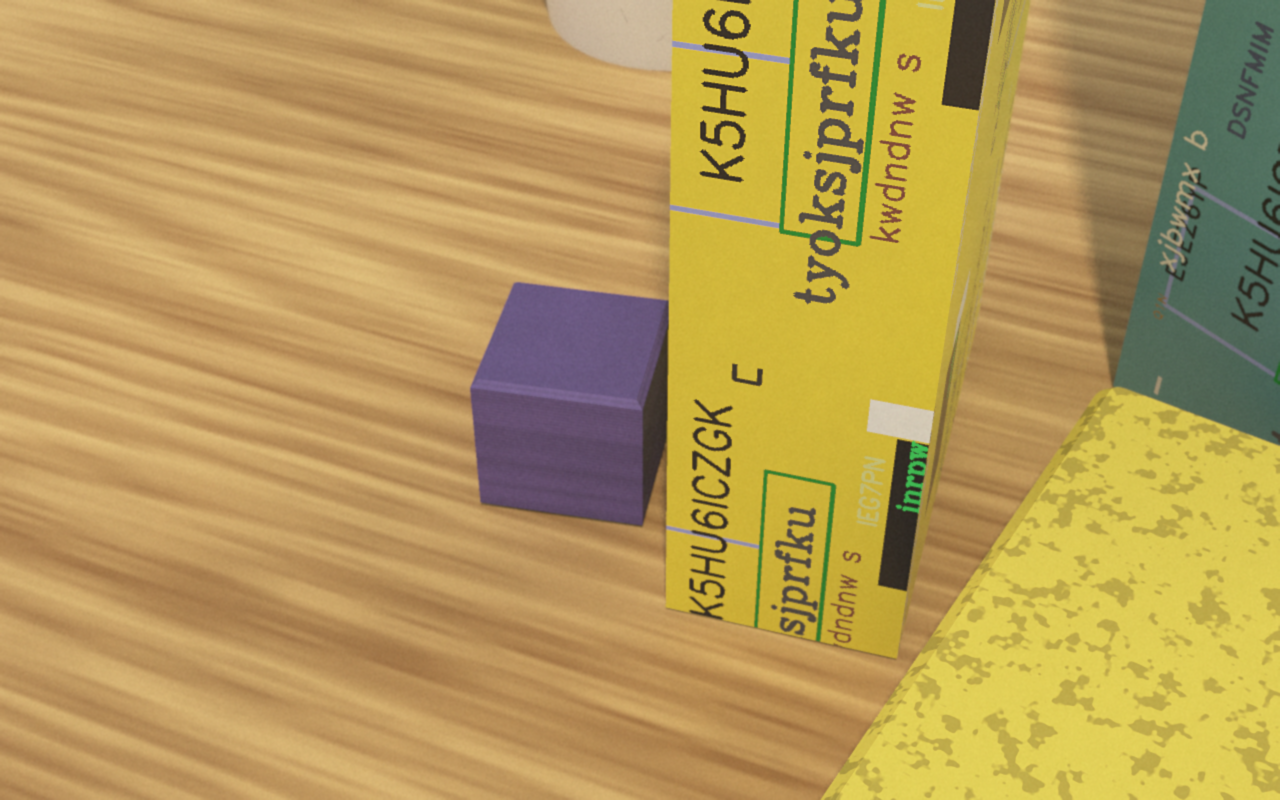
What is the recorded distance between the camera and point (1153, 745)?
20.2 cm

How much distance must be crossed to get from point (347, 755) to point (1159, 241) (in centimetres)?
15.3

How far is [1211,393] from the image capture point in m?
0.285

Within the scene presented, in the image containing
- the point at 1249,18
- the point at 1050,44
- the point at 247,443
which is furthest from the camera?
the point at 1050,44

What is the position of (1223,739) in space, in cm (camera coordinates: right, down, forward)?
(6.9, 4.0, 20.2)

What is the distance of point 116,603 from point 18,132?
0.145 meters

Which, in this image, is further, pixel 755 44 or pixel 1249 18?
pixel 1249 18

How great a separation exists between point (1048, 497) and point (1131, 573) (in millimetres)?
16

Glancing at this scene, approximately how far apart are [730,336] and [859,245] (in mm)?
24

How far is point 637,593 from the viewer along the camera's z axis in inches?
10.57

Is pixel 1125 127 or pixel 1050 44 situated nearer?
pixel 1125 127

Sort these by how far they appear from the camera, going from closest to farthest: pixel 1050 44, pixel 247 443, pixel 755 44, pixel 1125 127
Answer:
pixel 755 44, pixel 247 443, pixel 1125 127, pixel 1050 44

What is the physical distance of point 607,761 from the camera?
0.801 feet

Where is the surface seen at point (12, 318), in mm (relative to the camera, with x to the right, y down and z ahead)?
(-118, -15, 321)

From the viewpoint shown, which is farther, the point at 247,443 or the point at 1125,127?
the point at 1125,127

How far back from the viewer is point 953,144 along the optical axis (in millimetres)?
197

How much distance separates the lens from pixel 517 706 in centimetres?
25.2

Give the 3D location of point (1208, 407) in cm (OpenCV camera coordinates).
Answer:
(9.6, 0.1, 28.7)

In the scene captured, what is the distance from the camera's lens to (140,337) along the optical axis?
316mm

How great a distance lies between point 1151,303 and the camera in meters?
0.288

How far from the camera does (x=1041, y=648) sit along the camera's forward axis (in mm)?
213
